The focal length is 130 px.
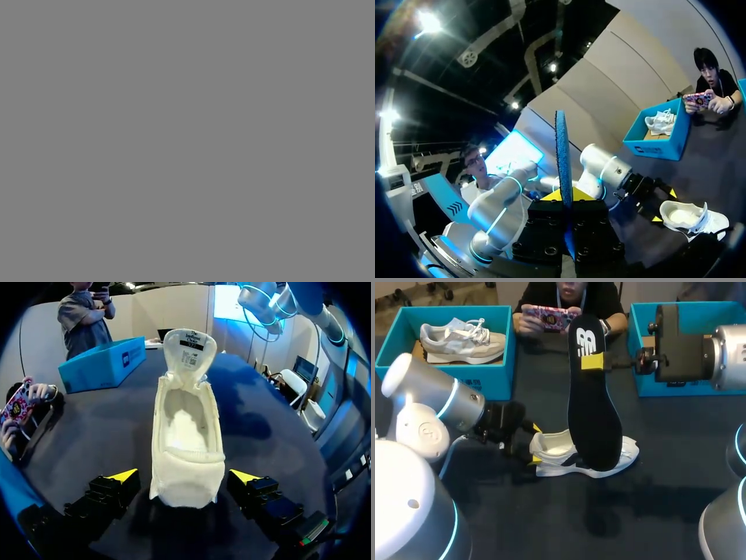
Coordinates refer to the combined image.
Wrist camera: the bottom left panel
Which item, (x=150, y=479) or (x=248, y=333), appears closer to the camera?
(x=150, y=479)

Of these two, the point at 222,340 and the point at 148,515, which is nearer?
the point at 148,515

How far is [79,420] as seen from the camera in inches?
9.77

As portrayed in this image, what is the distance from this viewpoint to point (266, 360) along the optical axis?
1.709 meters

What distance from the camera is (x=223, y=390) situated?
1.232 ft

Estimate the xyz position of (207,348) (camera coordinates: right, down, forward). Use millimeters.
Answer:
(30, -97, 147)

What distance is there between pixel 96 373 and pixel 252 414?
502 millimetres

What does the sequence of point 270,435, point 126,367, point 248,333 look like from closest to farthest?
point 270,435
point 126,367
point 248,333

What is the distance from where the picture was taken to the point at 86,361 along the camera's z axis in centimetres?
28.5

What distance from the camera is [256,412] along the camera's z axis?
0.301m

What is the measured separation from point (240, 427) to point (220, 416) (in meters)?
0.051

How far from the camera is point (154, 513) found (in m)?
0.129

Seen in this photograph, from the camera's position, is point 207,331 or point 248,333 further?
point 207,331

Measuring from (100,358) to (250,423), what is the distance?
18.36 inches

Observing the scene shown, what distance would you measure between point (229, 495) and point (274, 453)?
0.460ft

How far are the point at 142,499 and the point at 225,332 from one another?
2.297m

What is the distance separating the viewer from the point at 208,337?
0.137 meters

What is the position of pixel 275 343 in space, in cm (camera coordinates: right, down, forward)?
(157.9, -138.1, 143.6)

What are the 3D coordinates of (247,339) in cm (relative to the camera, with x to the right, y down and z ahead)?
(104.0, -138.2, 159.0)

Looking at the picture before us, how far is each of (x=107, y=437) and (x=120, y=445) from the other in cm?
4.3

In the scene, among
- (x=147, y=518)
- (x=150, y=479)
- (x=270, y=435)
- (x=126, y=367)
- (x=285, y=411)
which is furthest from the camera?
(x=126, y=367)

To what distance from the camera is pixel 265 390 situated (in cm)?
41.8

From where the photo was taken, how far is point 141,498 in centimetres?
14.3
